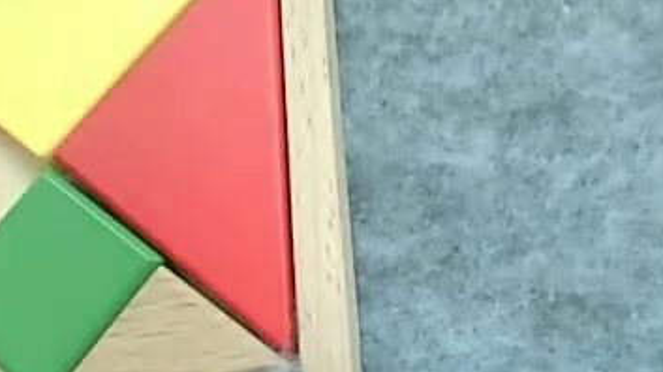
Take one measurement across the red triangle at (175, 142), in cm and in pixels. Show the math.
True size ≈ 4.6 cm
Opposite edges: (58, 148), (283, 137)
Size in pixels = sqrt((283 - 58)^2 + (148 - 137)^2) = 225 px
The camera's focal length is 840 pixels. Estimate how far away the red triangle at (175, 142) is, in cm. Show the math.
Depth = focal length * true size / size in pixels = 840 * 4.6 / 225 = 17.2 cm
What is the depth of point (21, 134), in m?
0.171
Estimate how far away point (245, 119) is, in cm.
16.4
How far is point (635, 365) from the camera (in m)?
0.144
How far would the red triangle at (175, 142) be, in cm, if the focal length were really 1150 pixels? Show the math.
Depth = focal length * true size / size in pixels = 1150 * 4.6 / 225 = 23.5 cm
